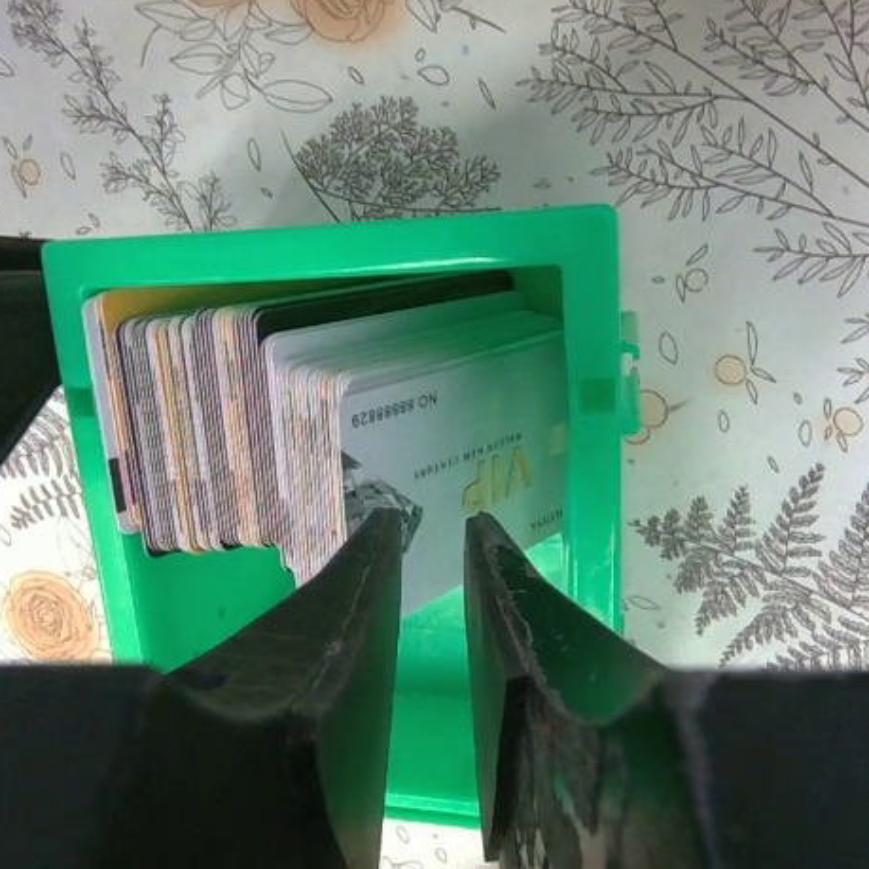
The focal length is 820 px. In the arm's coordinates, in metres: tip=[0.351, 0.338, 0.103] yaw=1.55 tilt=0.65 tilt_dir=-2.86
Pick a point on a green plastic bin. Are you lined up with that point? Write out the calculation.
Green plastic bin: pixel (184, 599)
Where the gripper would land if it went straight down: (456, 486)
Gap right in the picture ~ -0.081 m
Gap up in the picture ~ -0.047 m
Picture right, in the arm's axes = (cos(yaw), sin(yaw)) = (cos(1.55), sin(1.55)) = (0.021, 1.000)
Picture up, in the arm's axes = (-sin(yaw), cos(yaw)) = (-1.000, 0.021)
Move = gap right * picture right + gap up * picture up = -0.081 * (0.021, 1.000) + (-0.047) * (-1.000, 0.021) = (0.045, -0.082) m
Goal = tip + move = (0.351, 0.338) + (0.045, -0.082) = (0.396, 0.256) m
Length of the move = sqrt(0.045**2 + (-0.082)**2) = 0.094 m
Lined up (within 0.02 m)? 0.094 >= 0.02, so no
